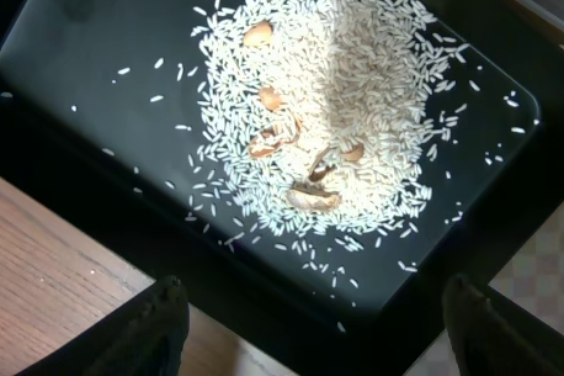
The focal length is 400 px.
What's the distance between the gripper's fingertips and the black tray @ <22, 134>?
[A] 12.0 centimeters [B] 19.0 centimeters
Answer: [B] 19.0 centimeters
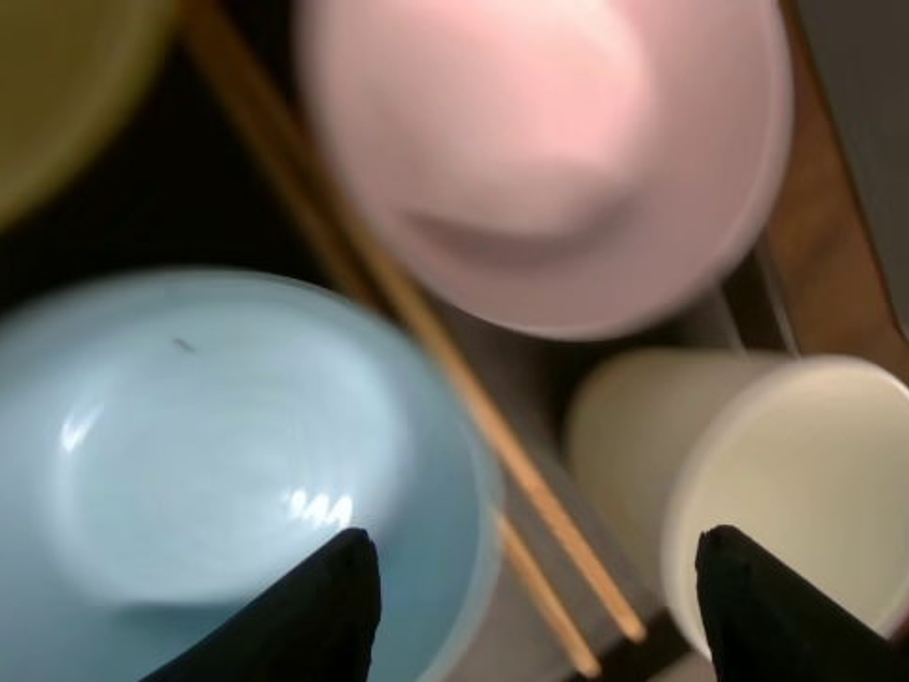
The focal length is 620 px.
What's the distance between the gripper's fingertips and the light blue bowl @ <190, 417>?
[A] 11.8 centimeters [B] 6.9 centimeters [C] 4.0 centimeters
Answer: [A] 11.8 centimeters
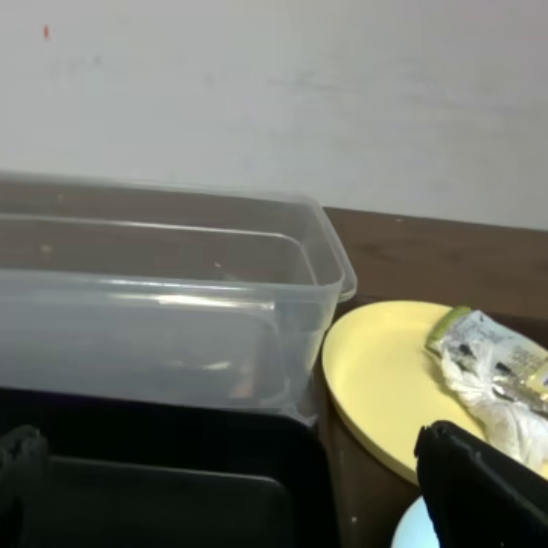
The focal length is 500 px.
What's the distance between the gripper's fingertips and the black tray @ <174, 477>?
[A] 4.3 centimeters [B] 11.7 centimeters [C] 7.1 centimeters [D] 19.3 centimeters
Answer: [D] 19.3 centimeters
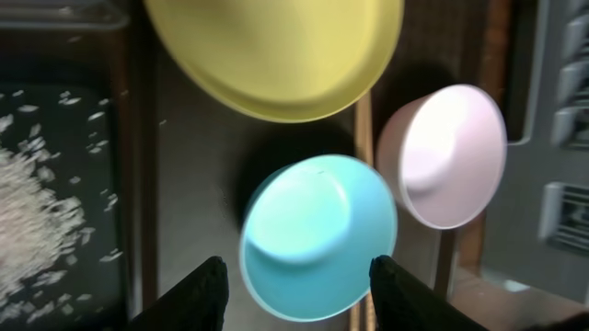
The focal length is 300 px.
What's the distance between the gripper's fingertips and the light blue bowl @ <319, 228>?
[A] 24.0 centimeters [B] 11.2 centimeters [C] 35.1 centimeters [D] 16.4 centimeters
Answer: [D] 16.4 centimeters
